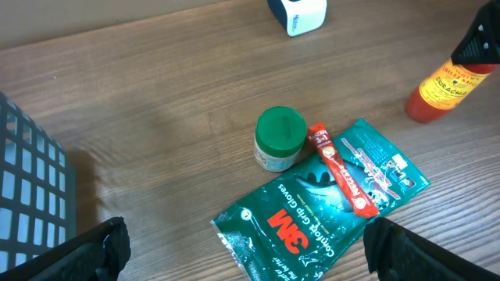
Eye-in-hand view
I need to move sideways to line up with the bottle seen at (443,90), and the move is 27.5 cm right.
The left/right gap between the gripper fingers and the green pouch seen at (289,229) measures 5.1 cm right.
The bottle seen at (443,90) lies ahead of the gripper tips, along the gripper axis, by 28.4 cm.
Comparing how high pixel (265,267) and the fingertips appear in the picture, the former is lower.
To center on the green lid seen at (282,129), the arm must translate right.
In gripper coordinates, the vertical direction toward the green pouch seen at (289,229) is down.
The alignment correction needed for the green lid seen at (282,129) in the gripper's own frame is 4.1 cm right and 5.8 cm down.
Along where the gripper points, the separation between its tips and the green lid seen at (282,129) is 22.9 cm.
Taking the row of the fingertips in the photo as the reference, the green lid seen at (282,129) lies above it.
